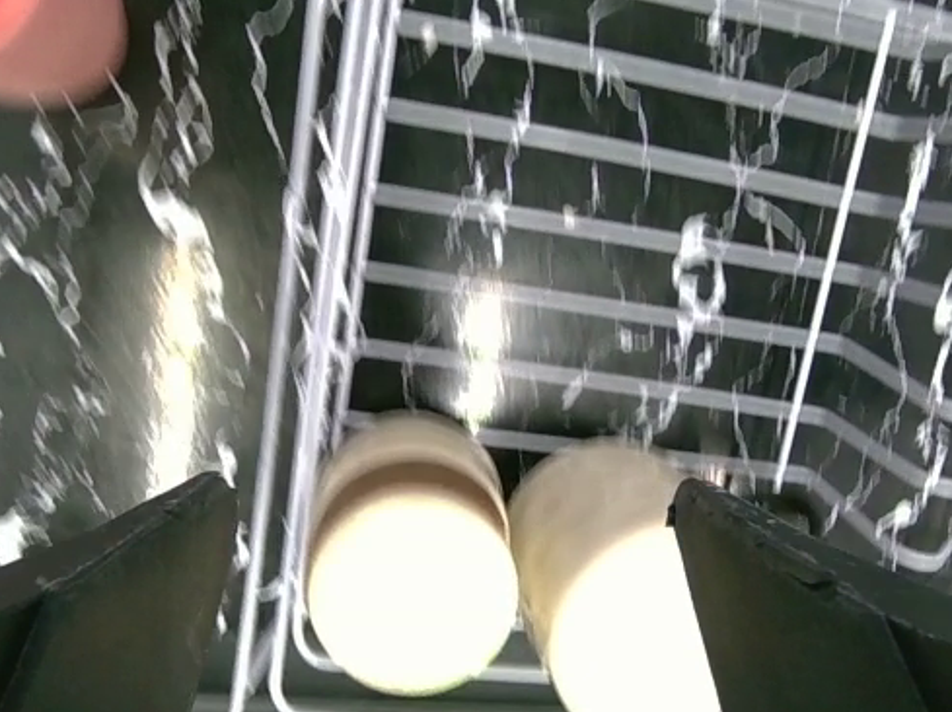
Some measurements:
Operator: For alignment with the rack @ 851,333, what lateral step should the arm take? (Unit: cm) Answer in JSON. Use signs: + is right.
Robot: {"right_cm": 17.6}
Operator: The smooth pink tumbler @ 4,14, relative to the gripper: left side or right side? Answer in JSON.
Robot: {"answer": "left"}
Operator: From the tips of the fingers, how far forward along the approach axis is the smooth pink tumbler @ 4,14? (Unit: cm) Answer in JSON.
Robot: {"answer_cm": 11.2}
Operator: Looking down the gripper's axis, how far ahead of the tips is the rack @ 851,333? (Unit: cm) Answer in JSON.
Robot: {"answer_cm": 16.6}
